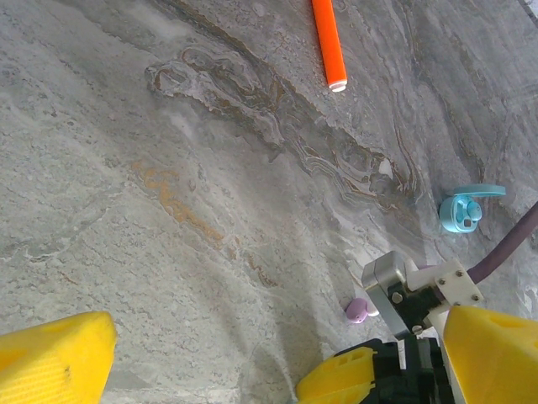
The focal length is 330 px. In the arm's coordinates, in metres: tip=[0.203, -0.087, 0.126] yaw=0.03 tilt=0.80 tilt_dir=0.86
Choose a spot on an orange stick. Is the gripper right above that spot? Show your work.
Orange stick: pixel (324, 13)
Where the gripper would land: (160, 281)
Offset right in the image ≈ 0.122 m
Offset up in the image ≈ 0.210 m
Image right, in the arm's axes = (cos(yaw), sin(yaw)) = (cos(0.03), sin(0.03)) = (1.000, 0.030)
Image up, in the arm's axes = (-sin(yaw), cos(yaw)) = (-0.030, 1.000)
Move = offset right * image right + offset up * image up = 0.122 * (1.000, 0.030) + 0.210 * (-0.030, 1.000) = (0.116, 0.214) m
Goal = tip + move = (0.203, -0.087) + (0.116, 0.214) = (0.319, 0.127) m
Distance to move = sqrt(0.116^2 + 0.214^2) = 0.243 m
Lined up (within 0.02 m)? 0.243 >= 0.02, so no
